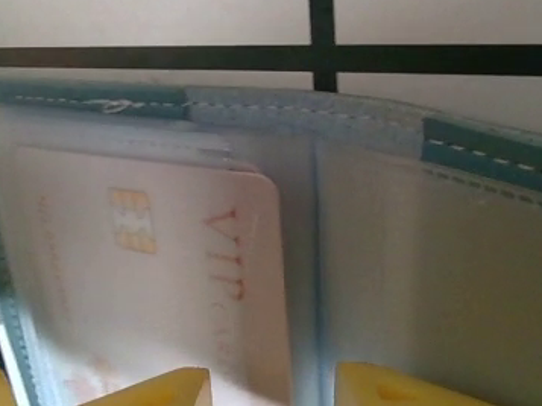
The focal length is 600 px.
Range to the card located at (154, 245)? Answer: about 10.1 cm
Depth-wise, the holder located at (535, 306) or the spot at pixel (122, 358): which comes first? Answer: the holder located at (535, 306)
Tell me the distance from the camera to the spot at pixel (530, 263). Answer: about 7.8 cm
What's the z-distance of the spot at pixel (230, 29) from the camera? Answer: about 9.2 cm
